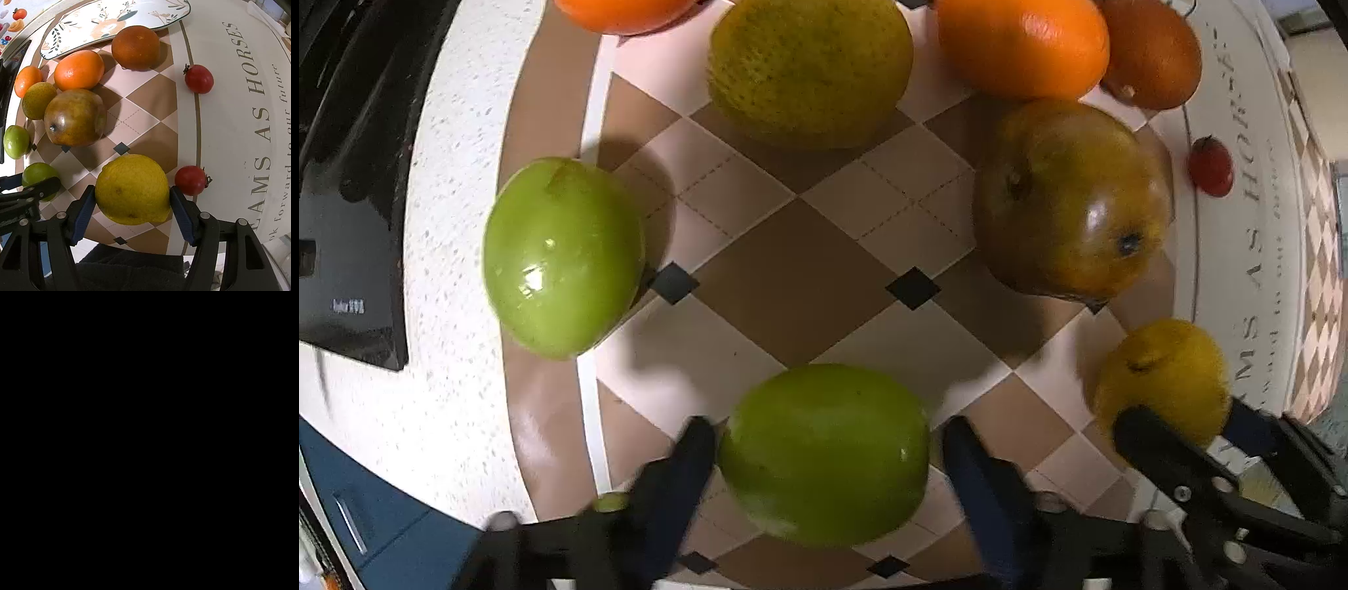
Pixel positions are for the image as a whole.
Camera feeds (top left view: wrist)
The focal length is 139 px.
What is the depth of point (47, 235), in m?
0.052
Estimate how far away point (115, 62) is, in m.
0.149
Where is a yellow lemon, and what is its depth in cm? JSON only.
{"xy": [131, 190], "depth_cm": 9.2}
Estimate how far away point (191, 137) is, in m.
0.126
